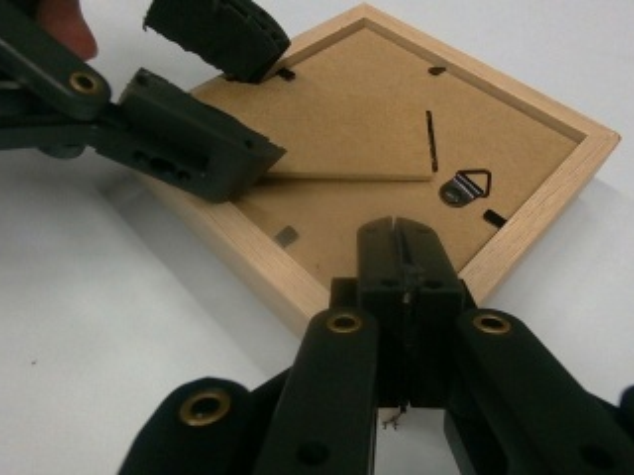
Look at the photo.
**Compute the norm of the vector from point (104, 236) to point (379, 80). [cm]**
11.4 centimetres.

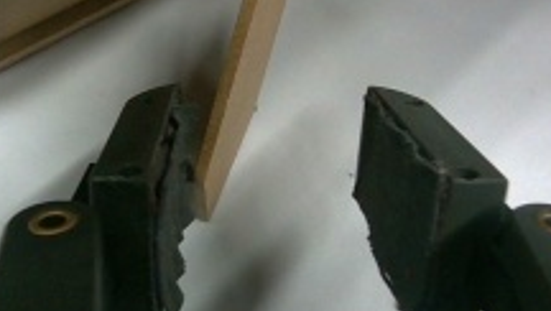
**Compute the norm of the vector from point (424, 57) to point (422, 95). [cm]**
1.4 centimetres.

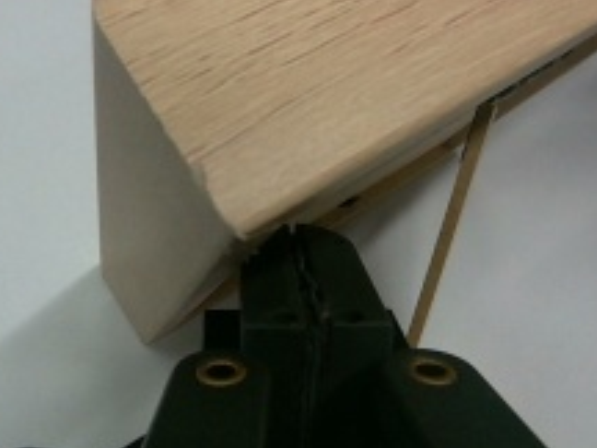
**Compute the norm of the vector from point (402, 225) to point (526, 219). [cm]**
3.9 centimetres.

